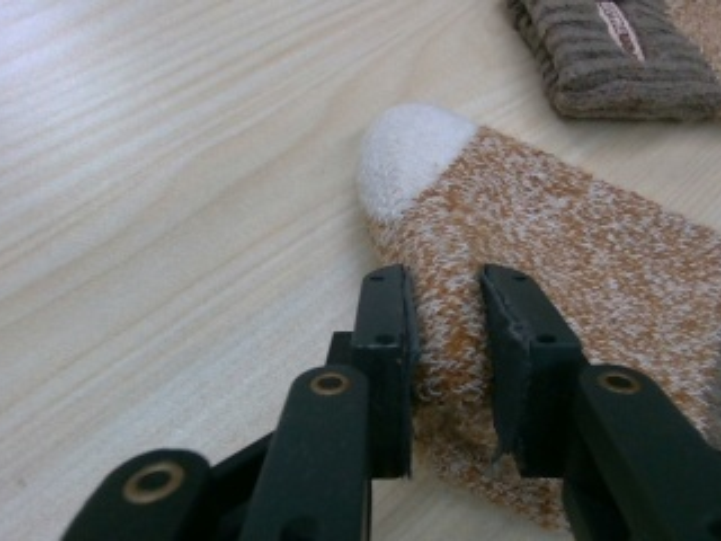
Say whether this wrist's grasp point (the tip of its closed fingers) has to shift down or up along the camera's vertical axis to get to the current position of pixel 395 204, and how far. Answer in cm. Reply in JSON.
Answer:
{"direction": "up", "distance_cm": 2.5}

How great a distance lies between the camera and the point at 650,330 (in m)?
0.112

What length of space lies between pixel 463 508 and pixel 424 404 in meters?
0.044

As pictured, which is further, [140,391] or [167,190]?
[167,190]

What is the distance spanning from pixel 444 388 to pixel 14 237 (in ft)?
0.448

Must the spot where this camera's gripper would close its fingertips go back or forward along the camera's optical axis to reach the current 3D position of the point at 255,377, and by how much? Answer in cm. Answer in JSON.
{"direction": "forward", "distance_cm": 2.5}

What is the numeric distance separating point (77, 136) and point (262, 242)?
0.073 m

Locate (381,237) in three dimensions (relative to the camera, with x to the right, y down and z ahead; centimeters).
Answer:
(0.6, -0.9, 12.8)

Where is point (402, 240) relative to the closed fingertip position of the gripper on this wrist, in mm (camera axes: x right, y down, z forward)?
(-10, -15, 6)

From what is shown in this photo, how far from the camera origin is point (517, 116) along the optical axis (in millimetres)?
182

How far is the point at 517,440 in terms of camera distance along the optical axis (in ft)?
0.251

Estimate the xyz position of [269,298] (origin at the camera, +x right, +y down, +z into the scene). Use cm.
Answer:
(-2.6, 0.8, 14.7)

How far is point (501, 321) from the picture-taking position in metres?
0.085

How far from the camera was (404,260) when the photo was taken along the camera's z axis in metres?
0.114

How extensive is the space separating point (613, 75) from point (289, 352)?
5.70 inches

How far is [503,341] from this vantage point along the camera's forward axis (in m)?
0.083

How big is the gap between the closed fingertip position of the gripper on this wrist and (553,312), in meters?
0.034

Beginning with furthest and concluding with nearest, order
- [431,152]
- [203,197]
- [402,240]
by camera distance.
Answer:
[203,197] > [431,152] > [402,240]

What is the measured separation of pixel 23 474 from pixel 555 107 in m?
0.200

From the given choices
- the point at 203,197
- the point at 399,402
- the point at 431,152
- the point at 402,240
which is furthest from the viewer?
the point at 203,197

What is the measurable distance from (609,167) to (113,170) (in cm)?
17.1

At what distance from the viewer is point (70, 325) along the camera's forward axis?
0.466 feet

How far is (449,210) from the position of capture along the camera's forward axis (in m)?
0.122

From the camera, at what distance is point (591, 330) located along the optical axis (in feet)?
0.358

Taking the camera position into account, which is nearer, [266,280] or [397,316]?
[397,316]

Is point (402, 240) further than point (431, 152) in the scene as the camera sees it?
No

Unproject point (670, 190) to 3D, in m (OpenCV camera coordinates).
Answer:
(0.115, -0.030, 0.170)
